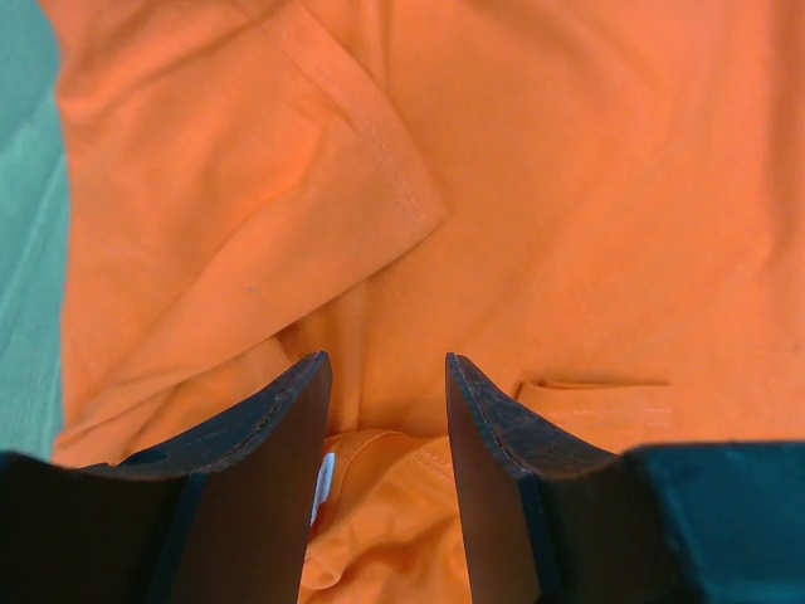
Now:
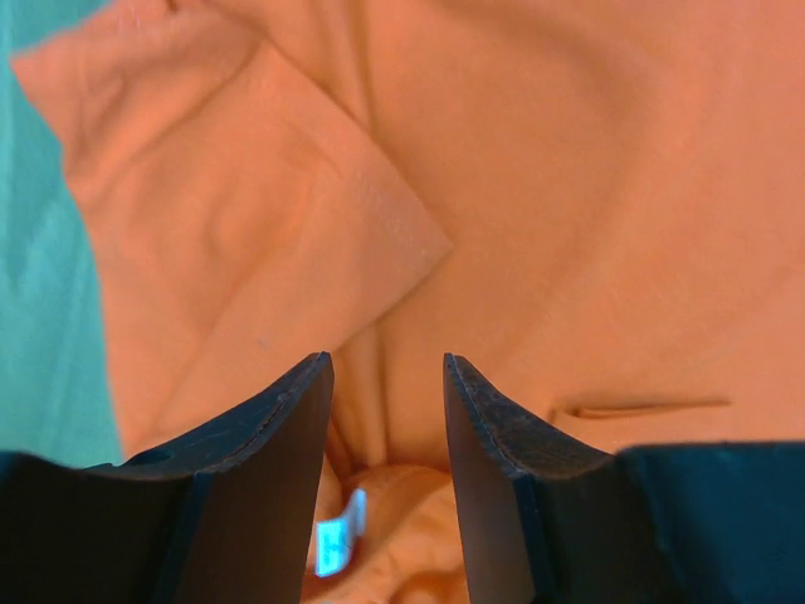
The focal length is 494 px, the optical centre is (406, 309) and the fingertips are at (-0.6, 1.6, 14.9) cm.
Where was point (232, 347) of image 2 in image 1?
[221, 291]
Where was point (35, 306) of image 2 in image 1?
out of view
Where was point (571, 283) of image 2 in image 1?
[548, 262]
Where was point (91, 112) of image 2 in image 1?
[103, 24]
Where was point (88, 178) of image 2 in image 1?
[85, 95]
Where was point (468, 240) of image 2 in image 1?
[461, 212]
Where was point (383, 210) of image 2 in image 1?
[391, 171]
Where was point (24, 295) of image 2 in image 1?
out of view
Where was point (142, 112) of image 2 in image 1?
[159, 37]
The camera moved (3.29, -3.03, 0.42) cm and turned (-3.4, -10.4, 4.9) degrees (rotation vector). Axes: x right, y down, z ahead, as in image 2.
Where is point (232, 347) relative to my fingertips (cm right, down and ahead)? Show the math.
Match in image 1: (221, 291)
Lens distortion: small
With the camera's turn undone = (221, 291) rotated by (3.4, 10.4, -4.9) degrees = (315, 275)
Shift in x = 315 - 232 = 83 px
Pixels from centre = 315 - 406 = -91 px
Depth = (focal length * move right - pixels from centre * move ahead) / shift = (494 * 3.29 - (-91) * 0.42) / 83 = (1625.26 - (-38.22)) / 83 = 1663.48 / 83 = 20.0 cm
Right of the camera = (x - centre x) * depth / focal length = (232 - 406) * 20.0 / 494 = -7.0 cm
Down from the camera = (y - centre y) * depth / focal length = (347 - 309) * 20.0 / 494 = 1.5 cm
Offset = (right, down, depth) - fingertips = (-7.0, 1.5, 20.0) - (-0.6, 1.6, 14.9) = (-6.4, -0.1, 5.1) cm
Between the fingers? no
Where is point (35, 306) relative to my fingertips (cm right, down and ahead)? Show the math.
Match in image 1: out of view, so can't triangulate
Depth: about 23.0 cm
Right of the camera: about -17.5 cm
Down from the camera: about -0.1 cm
Offset = (right, down, depth) - fingertips = (-17.5, -0.1, 23.0) - (-0.6, 1.6, 14.9) = (-16.9, -1.7, 8.1) cm
Between the fingers? no
